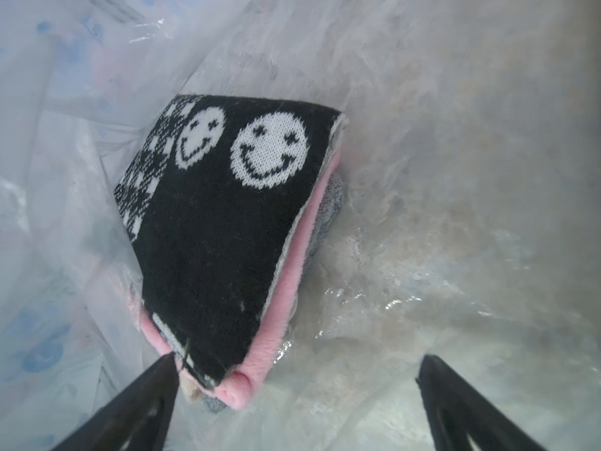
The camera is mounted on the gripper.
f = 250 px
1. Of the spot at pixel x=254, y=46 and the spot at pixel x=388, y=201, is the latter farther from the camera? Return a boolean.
False
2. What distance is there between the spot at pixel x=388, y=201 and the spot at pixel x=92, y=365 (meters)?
0.761 metres
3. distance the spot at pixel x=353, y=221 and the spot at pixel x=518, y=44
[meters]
0.172 metres
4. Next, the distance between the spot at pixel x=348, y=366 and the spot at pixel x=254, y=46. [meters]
0.440 metres
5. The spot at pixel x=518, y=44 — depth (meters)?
0.180 metres
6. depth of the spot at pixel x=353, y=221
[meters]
0.242 metres
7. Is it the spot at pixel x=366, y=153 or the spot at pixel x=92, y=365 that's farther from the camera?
The spot at pixel x=92, y=365
